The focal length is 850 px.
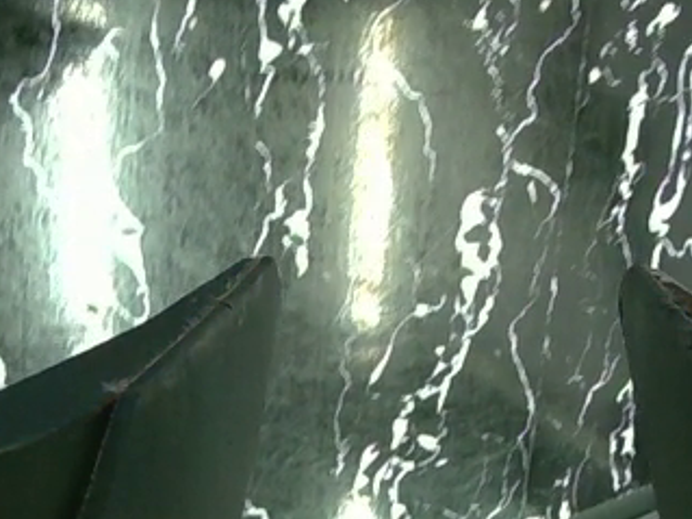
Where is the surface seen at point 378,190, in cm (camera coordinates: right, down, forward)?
(1.4, -3.0, 35.9)

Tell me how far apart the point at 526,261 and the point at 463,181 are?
6.2 cm

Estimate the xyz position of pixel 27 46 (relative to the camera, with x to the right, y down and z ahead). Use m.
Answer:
(-0.101, -0.068, 0.279)

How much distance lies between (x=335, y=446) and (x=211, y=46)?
186 millimetres

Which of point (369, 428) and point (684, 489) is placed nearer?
point (684, 489)

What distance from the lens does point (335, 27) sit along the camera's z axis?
0.325 metres

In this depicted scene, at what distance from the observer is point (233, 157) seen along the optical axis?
324mm

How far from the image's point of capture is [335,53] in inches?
12.94

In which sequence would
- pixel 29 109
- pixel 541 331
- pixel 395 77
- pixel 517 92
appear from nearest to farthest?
pixel 29 109
pixel 395 77
pixel 517 92
pixel 541 331

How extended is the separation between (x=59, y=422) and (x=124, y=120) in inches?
9.21

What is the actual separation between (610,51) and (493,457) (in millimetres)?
216

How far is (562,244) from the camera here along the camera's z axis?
1.383 feet

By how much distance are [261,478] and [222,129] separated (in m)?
0.153

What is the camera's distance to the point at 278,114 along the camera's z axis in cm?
32.6

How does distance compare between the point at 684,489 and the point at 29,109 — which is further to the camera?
the point at 29,109

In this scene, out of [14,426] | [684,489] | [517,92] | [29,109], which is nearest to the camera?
[14,426]

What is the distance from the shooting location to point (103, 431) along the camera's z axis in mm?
82

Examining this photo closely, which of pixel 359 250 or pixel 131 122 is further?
pixel 359 250

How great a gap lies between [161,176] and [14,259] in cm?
5.5

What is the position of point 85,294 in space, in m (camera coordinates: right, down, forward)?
(-0.091, 0.011, 0.316)

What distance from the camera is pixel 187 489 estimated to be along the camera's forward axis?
106mm

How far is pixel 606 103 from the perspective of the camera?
405mm

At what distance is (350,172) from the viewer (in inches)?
13.78
